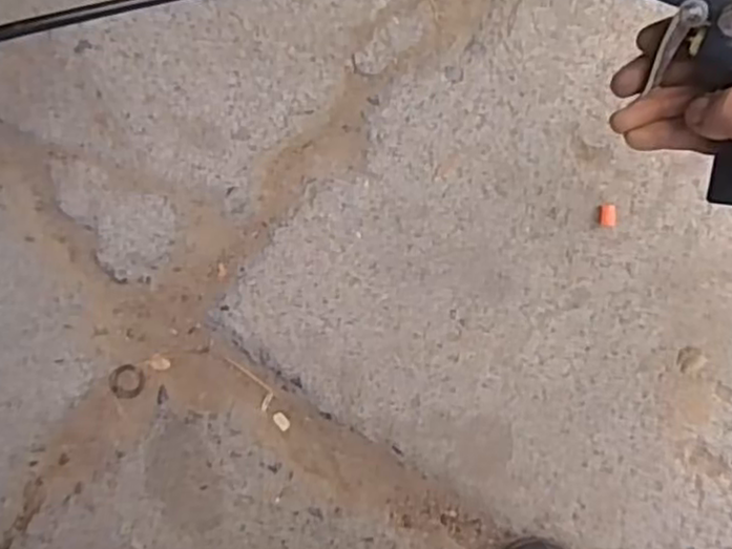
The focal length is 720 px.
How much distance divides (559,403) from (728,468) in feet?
0.461

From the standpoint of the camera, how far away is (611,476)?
573 millimetres

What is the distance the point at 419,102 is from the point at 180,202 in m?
0.203

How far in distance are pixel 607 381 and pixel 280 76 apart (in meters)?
0.347

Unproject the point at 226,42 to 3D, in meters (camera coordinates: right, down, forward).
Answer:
(-0.107, -0.179, 0.543)

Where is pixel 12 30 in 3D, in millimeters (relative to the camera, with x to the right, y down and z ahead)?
(-186, -129, 372)

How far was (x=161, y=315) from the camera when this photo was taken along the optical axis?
1.924 feet

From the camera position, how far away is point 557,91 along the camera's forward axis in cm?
53.2

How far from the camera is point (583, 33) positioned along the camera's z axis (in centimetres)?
52.4

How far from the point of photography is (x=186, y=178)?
56.1 centimetres

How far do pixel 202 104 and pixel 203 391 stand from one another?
0.229 meters

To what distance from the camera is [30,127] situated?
22.02 inches

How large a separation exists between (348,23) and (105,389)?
1.155 ft

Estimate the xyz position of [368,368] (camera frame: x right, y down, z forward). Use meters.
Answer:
(0.002, 0.074, 0.574)

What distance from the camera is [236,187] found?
0.560 m

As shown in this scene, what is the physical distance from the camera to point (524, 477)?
578 millimetres

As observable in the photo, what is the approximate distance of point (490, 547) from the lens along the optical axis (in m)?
0.592

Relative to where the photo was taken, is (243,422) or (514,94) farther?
(243,422)

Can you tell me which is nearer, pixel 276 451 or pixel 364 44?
pixel 364 44

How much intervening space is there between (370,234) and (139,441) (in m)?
0.255
